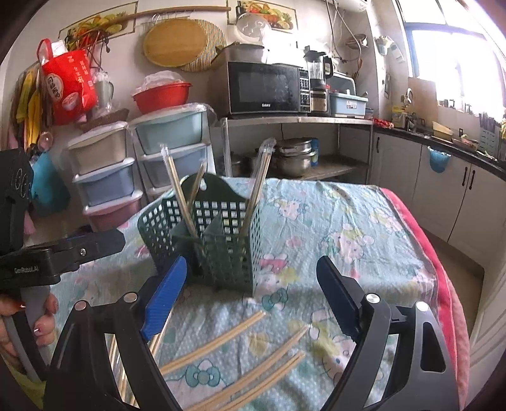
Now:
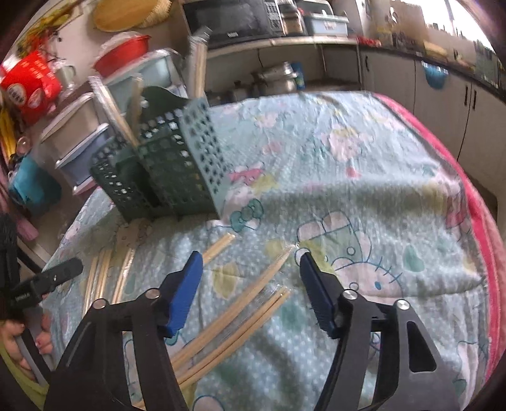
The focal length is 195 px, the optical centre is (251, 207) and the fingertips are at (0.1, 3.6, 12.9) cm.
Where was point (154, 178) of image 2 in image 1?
[208, 259]
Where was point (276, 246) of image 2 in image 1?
[296, 324]
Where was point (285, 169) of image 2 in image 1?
[304, 265]
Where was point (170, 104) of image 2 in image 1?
[227, 196]
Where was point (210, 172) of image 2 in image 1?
[254, 263]
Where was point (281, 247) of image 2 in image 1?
[299, 325]
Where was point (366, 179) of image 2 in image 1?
[363, 280]
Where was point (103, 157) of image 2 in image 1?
[151, 218]
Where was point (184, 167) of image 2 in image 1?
[238, 259]
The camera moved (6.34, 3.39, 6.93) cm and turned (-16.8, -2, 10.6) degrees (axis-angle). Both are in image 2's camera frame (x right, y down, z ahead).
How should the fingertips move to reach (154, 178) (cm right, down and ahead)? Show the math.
In image 1: (208, 259)
Lens distortion: too large to triangulate
Depth ~ 19.2 cm
Right of the camera ~ -10.5 cm
Down from the camera ~ -3.2 cm
Offset = (right, down, depth) - fingertips = (-10.5, -3.2, 19.2) - (0.1, 3.6, 12.9) = (-10.6, -6.8, 6.3) cm
Would closing now pinch that exact spot? no
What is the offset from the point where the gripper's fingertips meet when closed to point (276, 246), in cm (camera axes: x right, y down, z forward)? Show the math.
In image 1: (296, 324)
Lens distortion: too large to triangulate
Depth ~ 17.3 cm
Right of the camera = (x - centre x) * depth / focal length = (276 - 251) * 17.3 / 195 = 2.2 cm
Down from the camera = (y - centre y) * depth / focal length = (246 - 207) * 17.3 / 195 = 3.5 cm
Offset = (right, down, depth) - fingertips = (2.2, 3.5, 17.3) - (0.1, 3.6, 12.9) = (2.1, -0.1, 4.4) cm
Would closing now pinch that exact spot? no
